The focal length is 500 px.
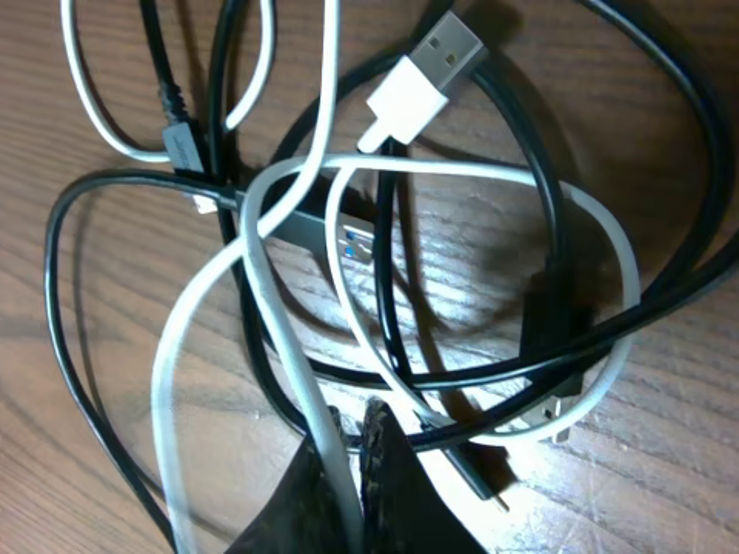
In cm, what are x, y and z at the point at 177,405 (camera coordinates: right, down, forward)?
(-7.0, 4.7, 17.9)

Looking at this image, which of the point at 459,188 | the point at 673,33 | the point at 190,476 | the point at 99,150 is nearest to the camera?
the point at 673,33

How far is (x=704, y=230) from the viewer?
0.332 ft

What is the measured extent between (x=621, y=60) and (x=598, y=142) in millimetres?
16

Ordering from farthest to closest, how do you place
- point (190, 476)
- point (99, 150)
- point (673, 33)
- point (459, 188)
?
point (190, 476), point (99, 150), point (459, 188), point (673, 33)

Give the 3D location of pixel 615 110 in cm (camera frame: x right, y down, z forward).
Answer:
(5.1, -3.5, 10.7)

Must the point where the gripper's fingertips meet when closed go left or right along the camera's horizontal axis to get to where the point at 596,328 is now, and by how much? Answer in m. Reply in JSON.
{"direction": "right", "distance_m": 0.051}

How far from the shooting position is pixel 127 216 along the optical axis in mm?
165

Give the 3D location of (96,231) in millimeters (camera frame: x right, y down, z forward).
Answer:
(-97, -16, 172)

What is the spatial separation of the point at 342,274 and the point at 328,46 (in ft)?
0.186

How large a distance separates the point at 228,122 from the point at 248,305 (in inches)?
2.08

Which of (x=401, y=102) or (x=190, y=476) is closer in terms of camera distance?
(x=401, y=102)

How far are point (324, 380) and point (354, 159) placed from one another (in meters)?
0.067

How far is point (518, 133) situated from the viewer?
106 millimetres

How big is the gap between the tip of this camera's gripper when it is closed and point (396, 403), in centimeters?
4.9

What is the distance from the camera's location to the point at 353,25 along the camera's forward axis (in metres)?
0.122

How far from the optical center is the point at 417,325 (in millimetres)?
135

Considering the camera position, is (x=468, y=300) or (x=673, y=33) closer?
(x=673, y=33)

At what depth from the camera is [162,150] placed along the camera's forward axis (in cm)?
15.3

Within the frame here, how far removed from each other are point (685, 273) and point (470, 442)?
6.8 cm

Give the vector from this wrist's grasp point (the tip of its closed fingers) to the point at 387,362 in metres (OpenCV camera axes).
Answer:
(0.010, -0.011, 0.044)

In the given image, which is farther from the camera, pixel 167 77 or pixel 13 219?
pixel 13 219

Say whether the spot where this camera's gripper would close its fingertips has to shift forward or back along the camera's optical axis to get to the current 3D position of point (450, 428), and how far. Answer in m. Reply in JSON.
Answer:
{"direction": "forward", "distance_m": 0.028}

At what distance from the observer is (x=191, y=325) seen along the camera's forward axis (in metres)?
0.167

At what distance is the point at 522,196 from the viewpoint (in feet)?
0.386

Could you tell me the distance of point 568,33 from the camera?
10.6 centimetres

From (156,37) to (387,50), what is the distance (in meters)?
0.070
